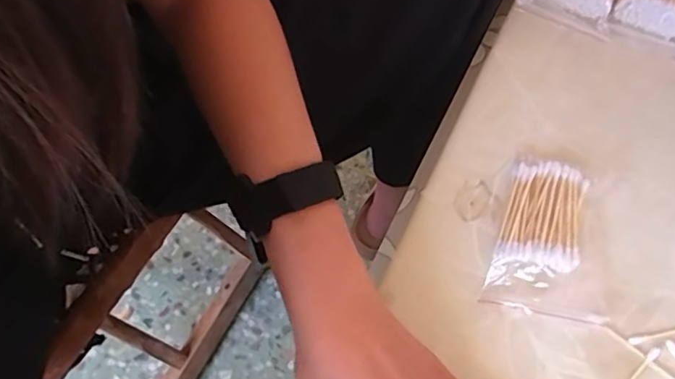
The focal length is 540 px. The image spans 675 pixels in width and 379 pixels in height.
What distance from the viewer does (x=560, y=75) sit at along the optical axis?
15.78 inches

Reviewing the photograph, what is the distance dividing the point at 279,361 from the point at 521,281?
0.464m

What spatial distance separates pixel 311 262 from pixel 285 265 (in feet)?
0.046

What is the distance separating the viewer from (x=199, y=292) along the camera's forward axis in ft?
2.505

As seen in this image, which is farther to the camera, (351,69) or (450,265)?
(351,69)

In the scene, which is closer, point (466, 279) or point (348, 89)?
point (466, 279)

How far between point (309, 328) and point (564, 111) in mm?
248

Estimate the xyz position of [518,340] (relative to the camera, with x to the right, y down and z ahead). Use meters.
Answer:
(0.112, 0.093, 0.333)

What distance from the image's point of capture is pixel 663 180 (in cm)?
36.5

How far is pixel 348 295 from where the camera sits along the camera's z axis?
286mm

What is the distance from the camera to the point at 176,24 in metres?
0.309

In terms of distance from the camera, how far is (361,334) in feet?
0.931

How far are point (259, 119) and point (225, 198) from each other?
0.620 feet

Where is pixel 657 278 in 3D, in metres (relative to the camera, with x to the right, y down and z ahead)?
(0.207, 0.057, 0.343)

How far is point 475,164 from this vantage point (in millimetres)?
378

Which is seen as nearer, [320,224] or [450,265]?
[320,224]

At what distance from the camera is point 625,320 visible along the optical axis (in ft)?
1.090

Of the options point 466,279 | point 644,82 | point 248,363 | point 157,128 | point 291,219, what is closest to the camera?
point 291,219

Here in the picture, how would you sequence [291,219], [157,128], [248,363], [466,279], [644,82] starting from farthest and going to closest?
[248,363] > [157,128] > [644,82] > [466,279] > [291,219]

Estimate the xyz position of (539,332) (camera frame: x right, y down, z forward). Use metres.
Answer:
(0.125, 0.088, 0.334)

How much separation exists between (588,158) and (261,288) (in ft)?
1.664

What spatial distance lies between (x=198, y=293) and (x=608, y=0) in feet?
2.003

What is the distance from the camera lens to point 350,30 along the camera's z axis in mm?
430
